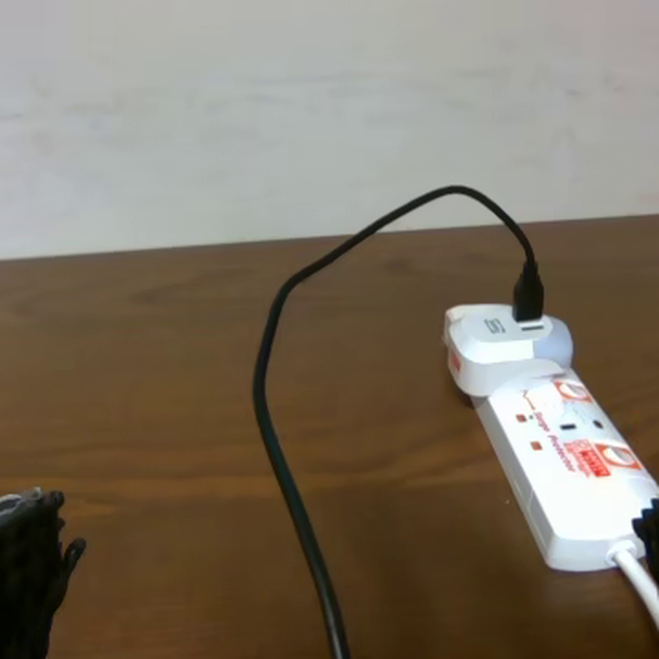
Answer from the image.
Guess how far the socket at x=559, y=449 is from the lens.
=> 0.306 m
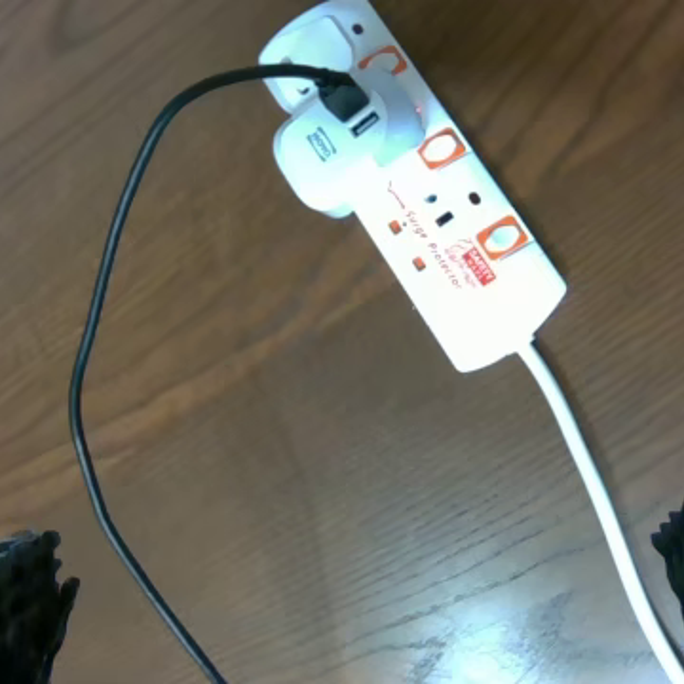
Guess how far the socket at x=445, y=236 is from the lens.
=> 0.303 m
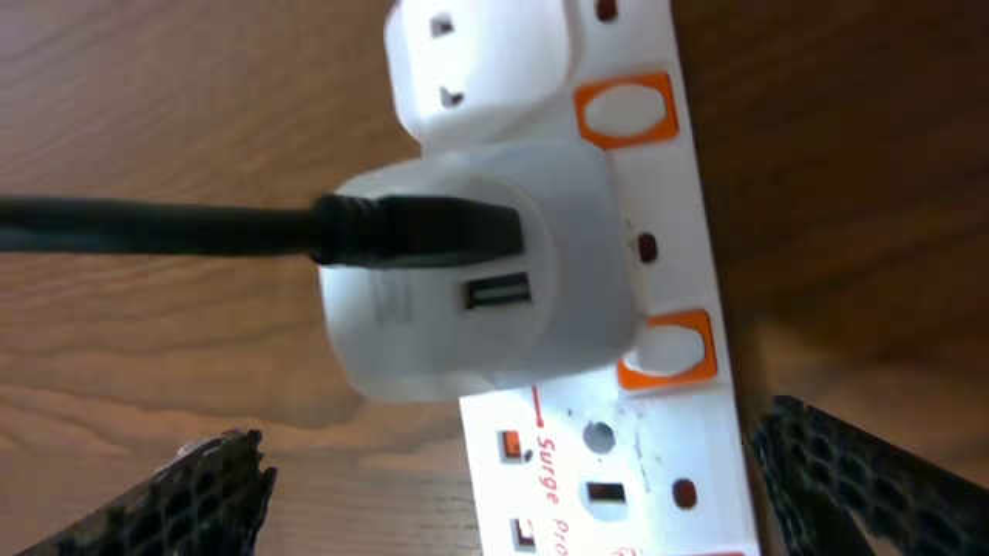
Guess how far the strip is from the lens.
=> 0.114 m
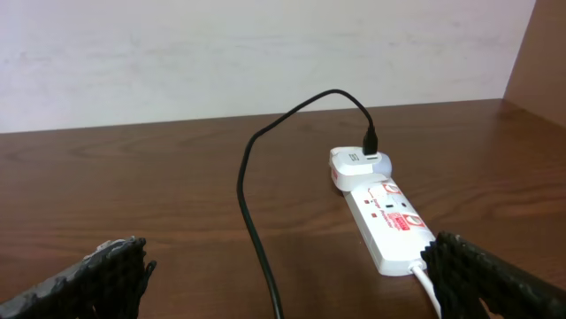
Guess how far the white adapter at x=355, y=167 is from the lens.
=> 0.344 m
